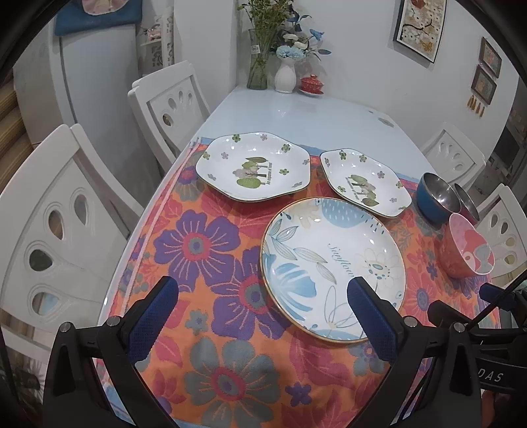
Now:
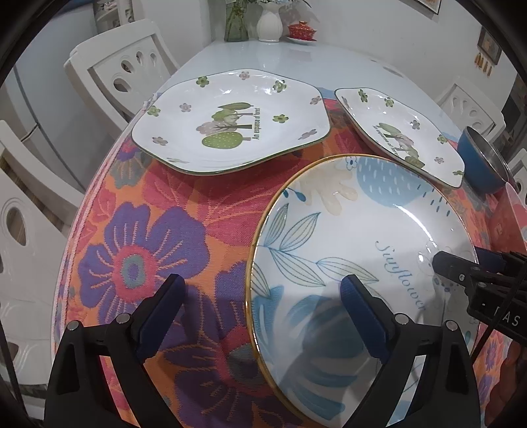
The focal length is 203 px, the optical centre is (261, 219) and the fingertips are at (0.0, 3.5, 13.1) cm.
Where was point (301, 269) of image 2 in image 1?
[285, 250]
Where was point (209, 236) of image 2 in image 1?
[240, 232]
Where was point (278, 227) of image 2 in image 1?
[276, 229]
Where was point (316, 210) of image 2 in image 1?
[296, 224]
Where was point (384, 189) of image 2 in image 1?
[339, 217]
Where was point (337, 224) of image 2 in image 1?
[307, 232]
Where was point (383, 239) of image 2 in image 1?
[333, 243]
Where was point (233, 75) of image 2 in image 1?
[256, 135]
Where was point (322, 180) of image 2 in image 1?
[301, 210]
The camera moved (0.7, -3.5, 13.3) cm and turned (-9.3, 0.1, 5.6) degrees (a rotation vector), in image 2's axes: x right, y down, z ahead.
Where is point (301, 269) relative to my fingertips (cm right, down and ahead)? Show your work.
Match in image 1: (285, 250)
Lens distortion: small
With the camera's turn undone = (285, 250) rotated by (9.3, -0.1, -5.6) degrees = (286, 214)
Disparity in y = 214 - 269 = -55 px
Pixels from centre = 214 - 219 = -5 px
Depth = (focal length * move down - pixels from centre * move ahead) / disparity = (203 * (-3.5) - (-5) * 13.3) / (-55) = (-710.5 - (-66.5)) / (-55) = -644 / (-55) = 11.7 cm
Right of the camera: about 2.4 cm
Down from the camera: about 3.0 cm
From the fingertips = (right, down, depth) - fingertips = (2.4, 3.0, 11.7) - (0.0, 3.5, 13.1) = (2.4, -0.5, -1.4) cm
Would the fingertips close on that exact spot? maybe
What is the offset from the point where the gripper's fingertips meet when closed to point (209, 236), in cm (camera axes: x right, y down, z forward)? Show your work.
Match in image 1: (240, 232)
Lens distortion: small
With the camera's turn undone = (240, 232) rotated by (9.3, -0.1, -5.6) degrees = (239, 201)
Disparity in y = 201 - 236 = -35 px
Pixels from centre = 201 - 219 = -18 px
Depth = (focal length * move down - pixels from centre * move ahead) / disparity = (203 * (-3.5) - (-18) * 13.3) / (-35) = (-710.5 - (-239.4)) / (-35) = -471.1 / (-35) = 13.5 cm
Right of the camera = (x - centre x) * depth / focal length = (209 - 261) * 13.5 / 203 = -3.5 cm
Down from the camera = (y - centre y) * depth / focal length = (236 - 219) * 13.5 / 203 = 1.1 cm
From the fingertips = (right, down, depth) - fingertips = (-3.5, 1.1, 13.5) - (0.0, 3.5, 13.1) = (-3.5, -2.4, 0.4) cm
Would the fingertips close on that exact spot? no
